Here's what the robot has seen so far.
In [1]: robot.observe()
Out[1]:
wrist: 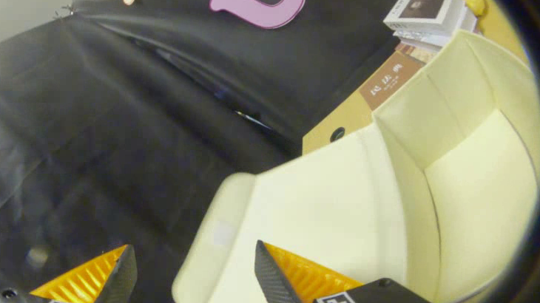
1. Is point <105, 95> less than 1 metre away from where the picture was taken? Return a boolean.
True
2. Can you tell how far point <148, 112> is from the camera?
0.712 metres.
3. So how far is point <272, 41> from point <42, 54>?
0.905 metres.
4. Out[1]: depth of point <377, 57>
0.791 metres.
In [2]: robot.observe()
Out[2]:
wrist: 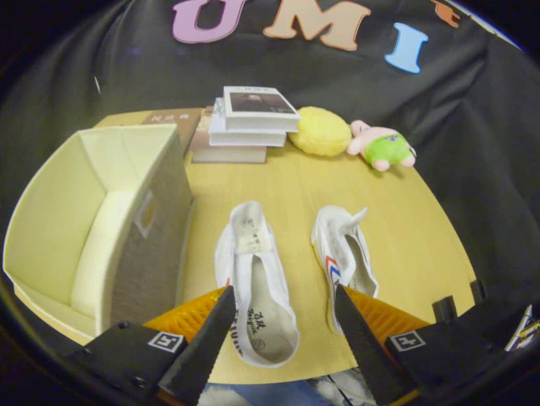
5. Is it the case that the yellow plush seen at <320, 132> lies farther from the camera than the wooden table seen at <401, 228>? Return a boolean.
True
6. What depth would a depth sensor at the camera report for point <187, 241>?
0.317 metres.
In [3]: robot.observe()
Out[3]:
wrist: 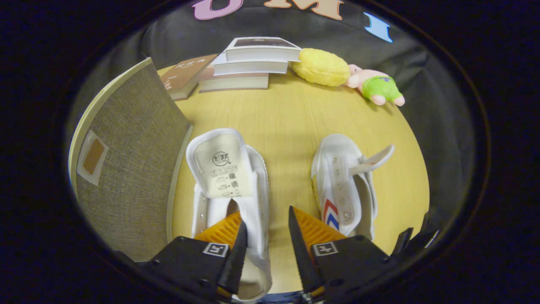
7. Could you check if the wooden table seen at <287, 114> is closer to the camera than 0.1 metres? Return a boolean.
False
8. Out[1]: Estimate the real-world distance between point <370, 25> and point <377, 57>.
0.142 metres.
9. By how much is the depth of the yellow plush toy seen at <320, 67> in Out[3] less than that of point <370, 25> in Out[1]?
0.462 metres.
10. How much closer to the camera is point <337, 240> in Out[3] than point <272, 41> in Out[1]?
0.762 metres.
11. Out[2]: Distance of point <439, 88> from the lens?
0.581 metres.
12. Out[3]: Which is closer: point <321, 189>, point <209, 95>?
Point <321, 189>.
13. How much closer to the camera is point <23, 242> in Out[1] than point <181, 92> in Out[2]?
0.400 metres.
